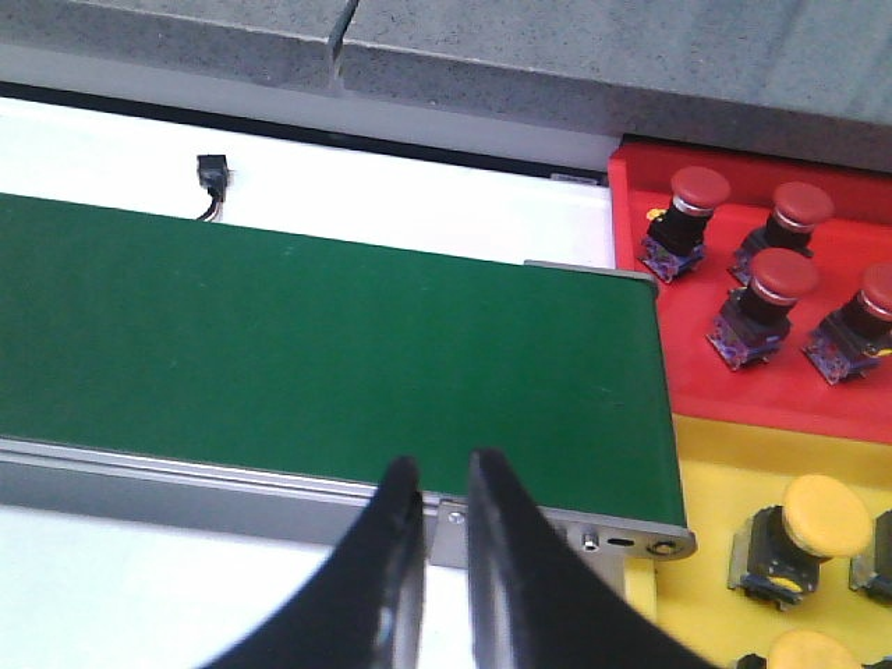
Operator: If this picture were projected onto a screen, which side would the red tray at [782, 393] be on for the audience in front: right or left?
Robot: Right.
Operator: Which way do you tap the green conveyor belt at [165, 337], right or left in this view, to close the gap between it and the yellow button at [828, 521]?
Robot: Right.
